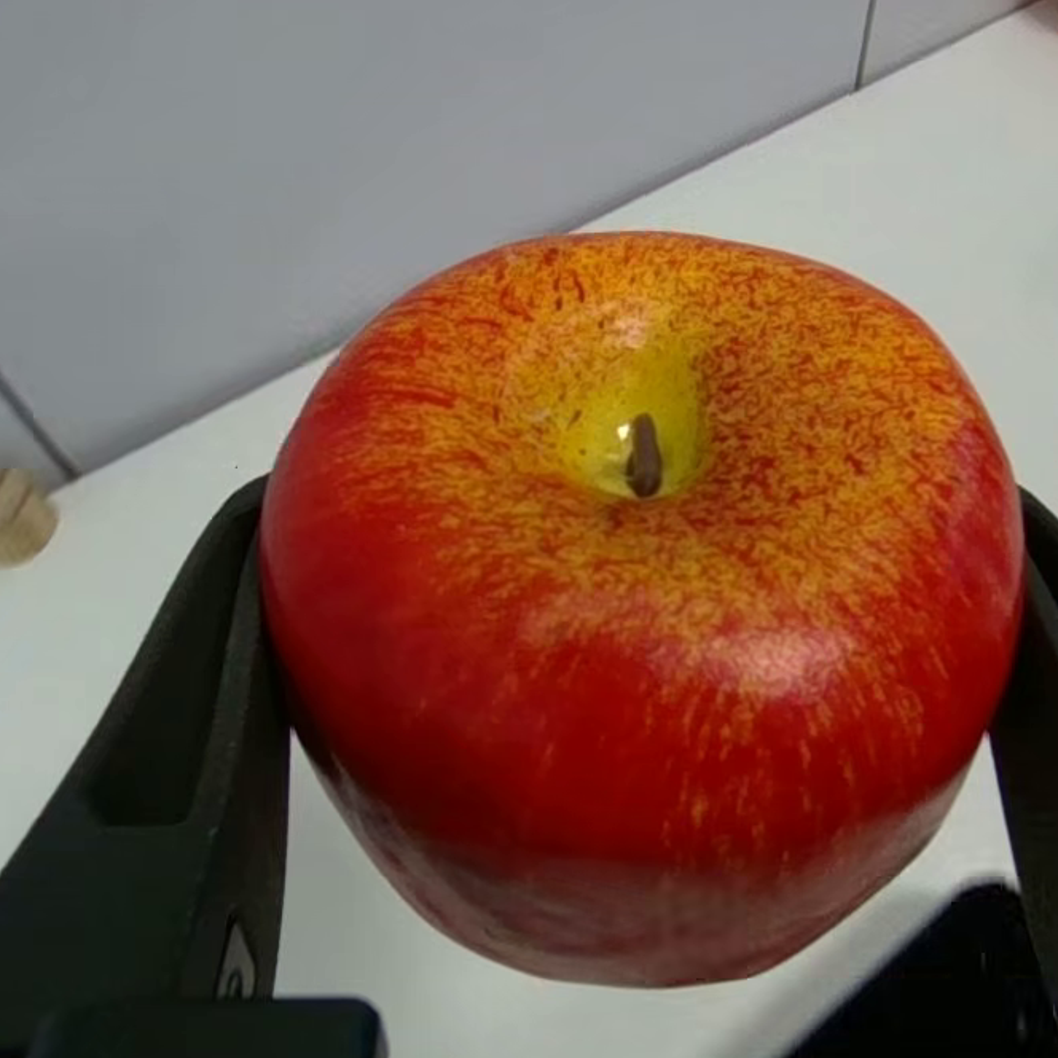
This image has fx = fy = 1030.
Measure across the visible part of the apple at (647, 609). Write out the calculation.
Actual size ~ 6.6 cm
Opposite edges: (269, 626), (1022, 593)
Size in the image = sqrt((1022 - 269)**2 + (626 - 593)**2) = 754 px
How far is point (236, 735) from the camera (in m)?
0.08
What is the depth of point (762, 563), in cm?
8.0
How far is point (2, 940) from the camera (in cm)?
6.6
